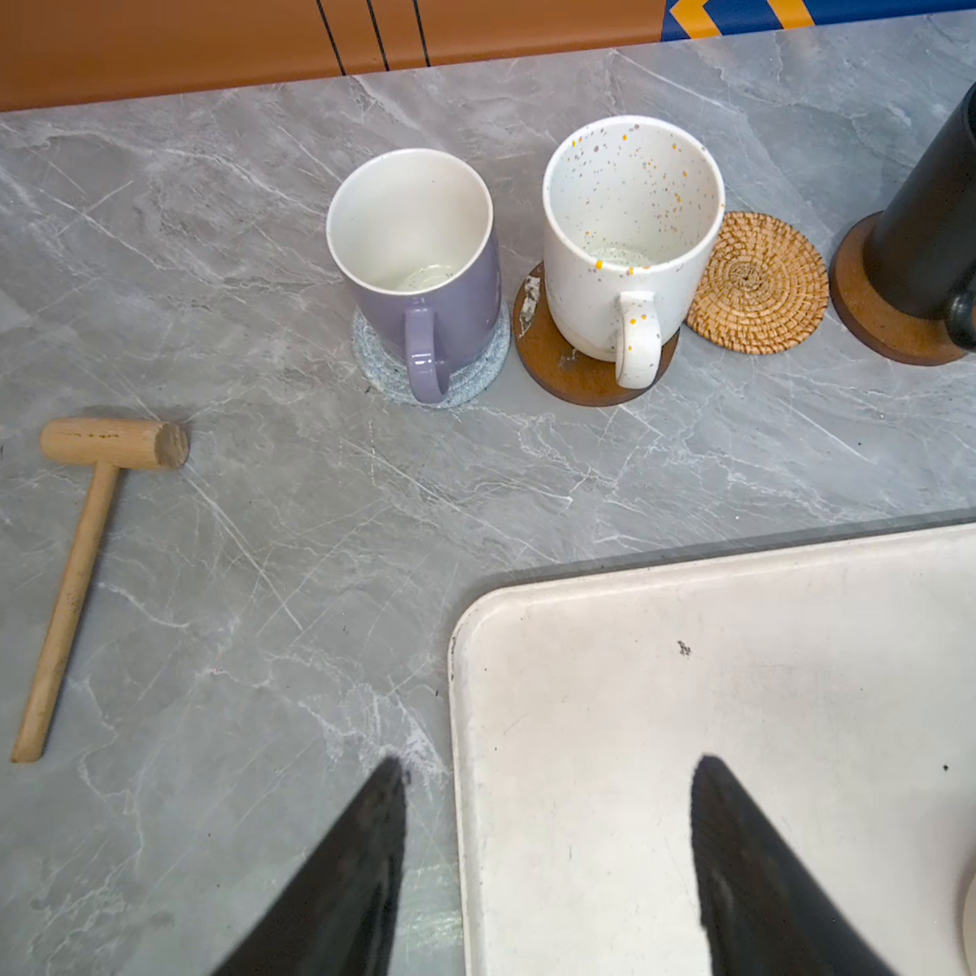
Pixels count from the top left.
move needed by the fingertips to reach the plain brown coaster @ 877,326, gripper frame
209 mm right, 11 mm up, 294 mm forward
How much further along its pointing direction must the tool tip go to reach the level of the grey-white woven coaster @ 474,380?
277 mm
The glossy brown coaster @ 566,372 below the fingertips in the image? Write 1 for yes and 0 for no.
0
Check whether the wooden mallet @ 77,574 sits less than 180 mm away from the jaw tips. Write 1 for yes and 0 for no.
0
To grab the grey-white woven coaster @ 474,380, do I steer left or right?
left
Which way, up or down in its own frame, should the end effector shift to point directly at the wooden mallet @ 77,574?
down
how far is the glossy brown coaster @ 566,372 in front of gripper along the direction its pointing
274 mm
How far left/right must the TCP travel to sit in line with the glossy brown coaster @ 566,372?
8 mm right
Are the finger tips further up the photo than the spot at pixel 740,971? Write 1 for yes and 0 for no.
1
